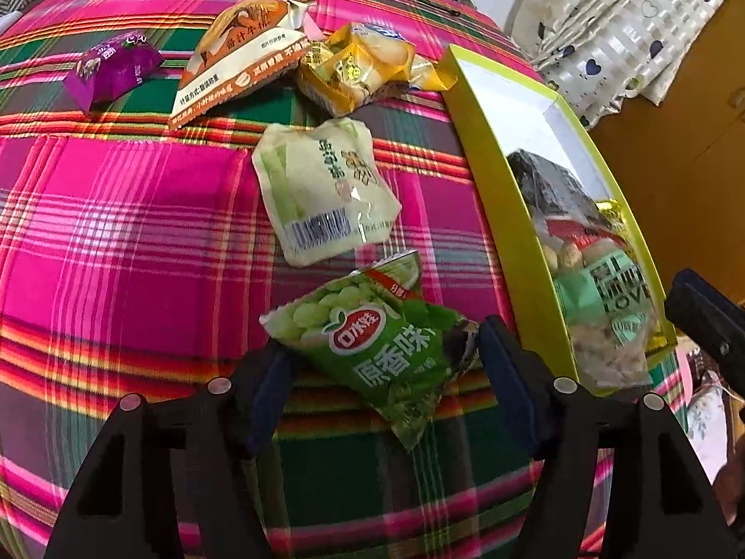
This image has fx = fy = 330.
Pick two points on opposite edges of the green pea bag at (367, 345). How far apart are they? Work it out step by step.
Real size: about 4.5 cm
Edges: (339, 380), (420, 282)
Size in the image = sqrt((420 - 339)^2 + (380 - 282)^2) = 127 px
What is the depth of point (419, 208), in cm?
18.1
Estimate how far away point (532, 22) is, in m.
0.63
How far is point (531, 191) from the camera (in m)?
0.17
